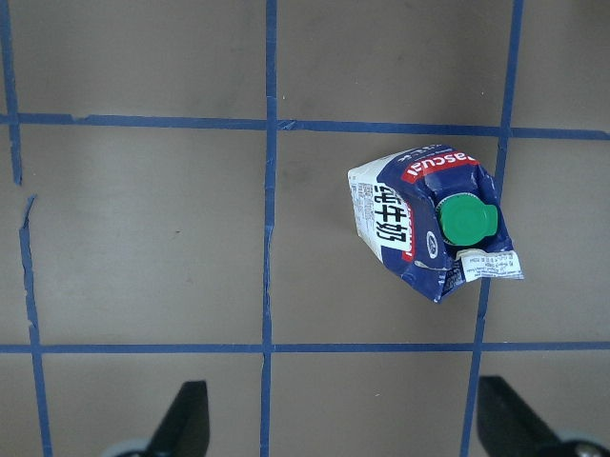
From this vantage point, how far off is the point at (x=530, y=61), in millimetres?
430 millimetres

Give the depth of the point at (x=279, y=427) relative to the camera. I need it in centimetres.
50.1 centimetres

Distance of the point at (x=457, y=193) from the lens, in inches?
10.8 inches

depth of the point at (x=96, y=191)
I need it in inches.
17.0 inches

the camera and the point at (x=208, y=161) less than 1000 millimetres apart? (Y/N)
Y

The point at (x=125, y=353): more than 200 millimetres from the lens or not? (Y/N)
Y

